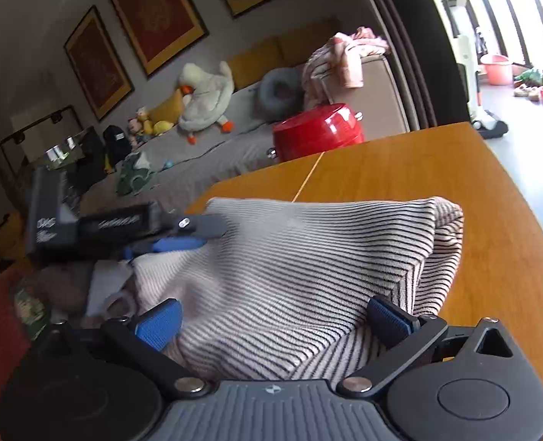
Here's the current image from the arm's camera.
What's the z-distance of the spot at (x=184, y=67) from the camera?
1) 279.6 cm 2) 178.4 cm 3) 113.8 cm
2
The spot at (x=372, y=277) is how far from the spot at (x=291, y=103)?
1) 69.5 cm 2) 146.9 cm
2
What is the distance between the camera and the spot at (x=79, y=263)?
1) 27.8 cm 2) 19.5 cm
2
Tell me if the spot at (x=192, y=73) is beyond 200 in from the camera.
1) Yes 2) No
2
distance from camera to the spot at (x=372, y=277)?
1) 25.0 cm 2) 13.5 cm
2
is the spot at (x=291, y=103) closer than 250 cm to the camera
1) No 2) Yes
2
